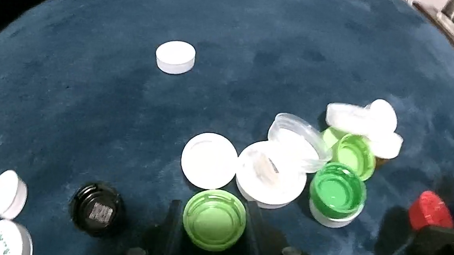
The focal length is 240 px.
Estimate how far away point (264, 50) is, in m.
0.220
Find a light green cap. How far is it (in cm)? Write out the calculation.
Position in the image: (214, 220)
Endpoints: (214, 189), (214, 252)
Size in the image = 252 - 189 = 63 px
Real size: about 3.2 cm
Depth = focal length * real size / size in the image = 240 * 3.2 / 63 = 12.2 cm
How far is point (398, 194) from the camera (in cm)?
14.8
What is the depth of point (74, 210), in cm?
12.0
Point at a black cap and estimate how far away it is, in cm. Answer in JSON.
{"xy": [96, 209], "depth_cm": 12.5}
